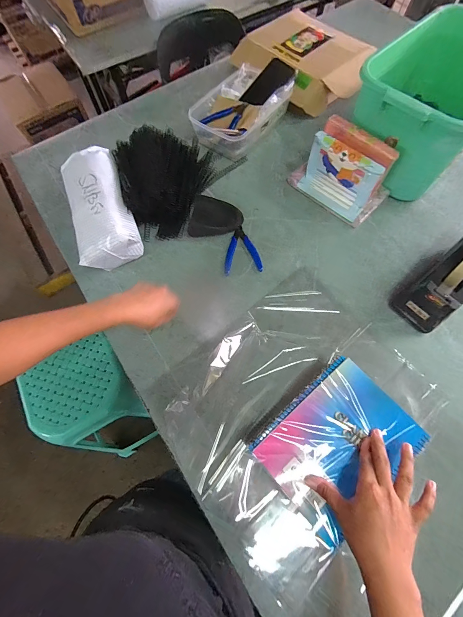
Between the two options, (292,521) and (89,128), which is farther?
(89,128)

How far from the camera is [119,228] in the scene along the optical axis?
1.713ft

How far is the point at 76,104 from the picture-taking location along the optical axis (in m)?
1.679

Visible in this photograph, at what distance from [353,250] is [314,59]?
54.7 centimetres

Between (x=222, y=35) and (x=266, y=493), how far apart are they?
1.682 metres

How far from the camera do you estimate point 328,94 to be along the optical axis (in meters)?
0.728

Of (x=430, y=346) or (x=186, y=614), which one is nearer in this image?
(x=186, y=614)

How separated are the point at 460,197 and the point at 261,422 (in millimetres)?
648

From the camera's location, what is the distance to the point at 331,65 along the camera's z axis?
72.0 cm

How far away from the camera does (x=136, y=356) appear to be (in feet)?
1.687

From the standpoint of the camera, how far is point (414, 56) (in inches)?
25.36

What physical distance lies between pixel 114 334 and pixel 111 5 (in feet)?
5.208

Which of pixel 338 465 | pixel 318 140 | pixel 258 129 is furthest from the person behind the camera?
pixel 258 129

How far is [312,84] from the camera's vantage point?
697 millimetres

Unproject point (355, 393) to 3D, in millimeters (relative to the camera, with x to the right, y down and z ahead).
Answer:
(183, 126, 419)

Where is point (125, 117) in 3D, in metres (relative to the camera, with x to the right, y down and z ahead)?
(-0.310, -0.558, 0.831)

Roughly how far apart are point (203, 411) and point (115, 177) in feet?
1.619

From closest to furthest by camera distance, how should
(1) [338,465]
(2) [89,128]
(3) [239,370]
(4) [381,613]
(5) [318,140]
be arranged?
1. (4) [381,613]
2. (1) [338,465]
3. (3) [239,370]
4. (5) [318,140]
5. (2) [89,128]

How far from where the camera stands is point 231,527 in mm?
410

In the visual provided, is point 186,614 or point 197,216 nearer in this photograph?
point 186,614

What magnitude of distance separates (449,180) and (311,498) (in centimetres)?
72.4

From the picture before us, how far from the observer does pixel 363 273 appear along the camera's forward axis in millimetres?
559

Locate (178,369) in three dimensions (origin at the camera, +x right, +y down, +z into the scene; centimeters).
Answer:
(-9.2, 10.7, 49.8)
